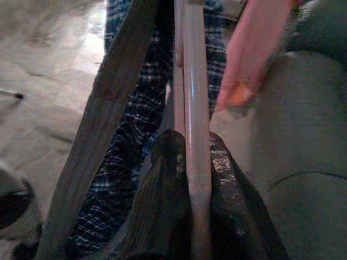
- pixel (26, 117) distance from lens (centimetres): 93
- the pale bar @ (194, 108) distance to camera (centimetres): 7
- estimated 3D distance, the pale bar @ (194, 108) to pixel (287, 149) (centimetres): 59
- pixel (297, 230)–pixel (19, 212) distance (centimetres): 54
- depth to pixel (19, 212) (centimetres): 41
